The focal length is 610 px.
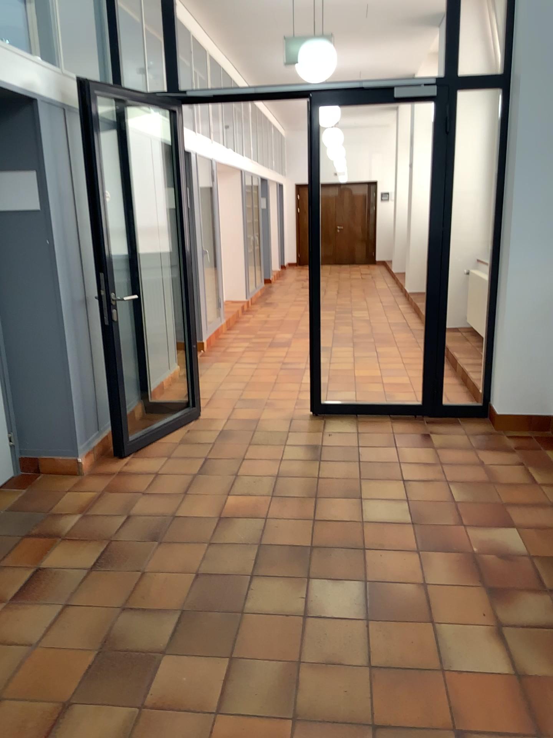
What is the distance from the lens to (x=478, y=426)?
4223 mm

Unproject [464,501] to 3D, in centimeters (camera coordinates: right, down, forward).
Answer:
(99, 74, 322)

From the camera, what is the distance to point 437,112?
4.16 meters

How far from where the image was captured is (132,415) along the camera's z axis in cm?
440

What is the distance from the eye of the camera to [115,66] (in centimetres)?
436

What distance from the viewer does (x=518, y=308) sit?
406 cm

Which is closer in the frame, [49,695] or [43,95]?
[49,695]

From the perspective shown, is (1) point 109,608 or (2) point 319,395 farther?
(2) point 319,395

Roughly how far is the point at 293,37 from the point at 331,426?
2.83 meters

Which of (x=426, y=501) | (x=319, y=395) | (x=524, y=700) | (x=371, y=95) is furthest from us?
(x=319, y=395)

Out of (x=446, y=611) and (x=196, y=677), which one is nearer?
(x=196, y=677)

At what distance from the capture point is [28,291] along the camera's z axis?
3.56 meters

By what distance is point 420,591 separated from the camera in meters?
2.50

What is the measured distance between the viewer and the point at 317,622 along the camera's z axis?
2.33 m

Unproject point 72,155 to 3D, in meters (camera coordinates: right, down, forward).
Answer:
(-1.18, -1.19, 3.53)

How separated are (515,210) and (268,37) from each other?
223 centimetres

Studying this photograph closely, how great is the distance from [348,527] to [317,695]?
1.05 meters

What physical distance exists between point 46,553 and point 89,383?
1.24 metres

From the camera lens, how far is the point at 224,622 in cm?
234

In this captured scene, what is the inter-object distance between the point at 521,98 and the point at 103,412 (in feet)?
10.8

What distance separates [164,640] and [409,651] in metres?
0.89

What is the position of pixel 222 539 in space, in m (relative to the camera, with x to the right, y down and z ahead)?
(-0.26, 0.85, 2.92)

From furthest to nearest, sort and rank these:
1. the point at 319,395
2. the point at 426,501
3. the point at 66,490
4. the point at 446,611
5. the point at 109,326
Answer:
the point at 319,395
the point at 109,326
the point at 66,490
the point at 426,501
the point at 446,611
